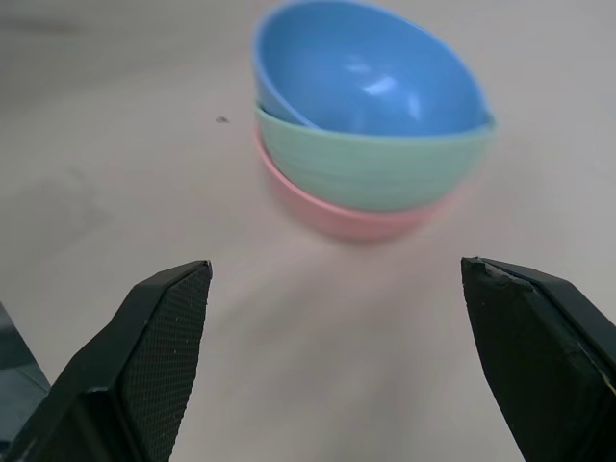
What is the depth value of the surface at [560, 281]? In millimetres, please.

around 74 mm

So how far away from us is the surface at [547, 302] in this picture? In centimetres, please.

around 6.9 cm

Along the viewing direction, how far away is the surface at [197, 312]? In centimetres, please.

around 8.9 cm

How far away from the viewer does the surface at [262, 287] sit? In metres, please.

around 0.211 m

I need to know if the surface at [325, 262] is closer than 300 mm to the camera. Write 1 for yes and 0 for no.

1

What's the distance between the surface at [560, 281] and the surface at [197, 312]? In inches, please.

around 3.1 in

